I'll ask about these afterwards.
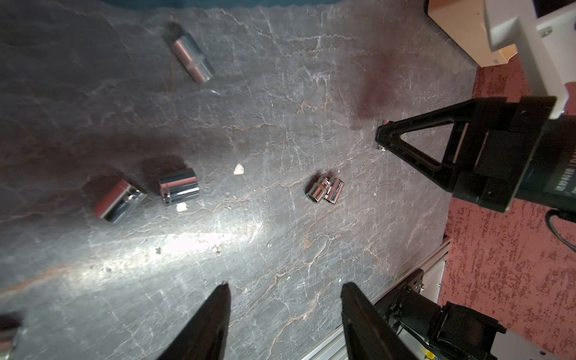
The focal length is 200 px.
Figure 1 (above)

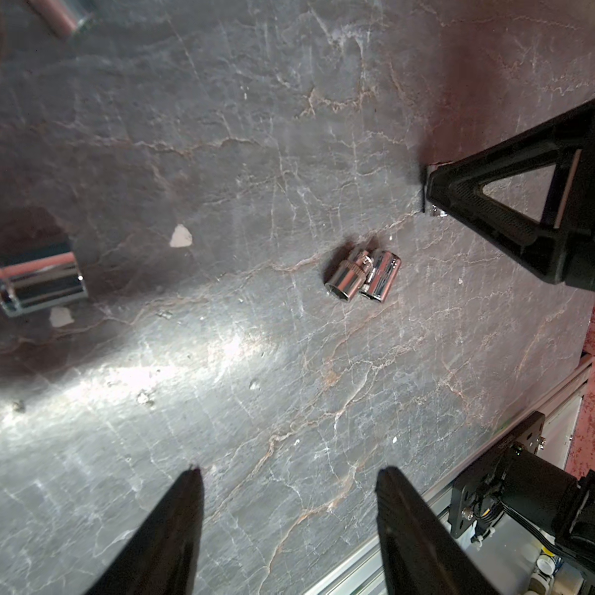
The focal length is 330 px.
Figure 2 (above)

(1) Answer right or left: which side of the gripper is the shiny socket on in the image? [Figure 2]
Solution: left
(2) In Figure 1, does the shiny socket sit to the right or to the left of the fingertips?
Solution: left
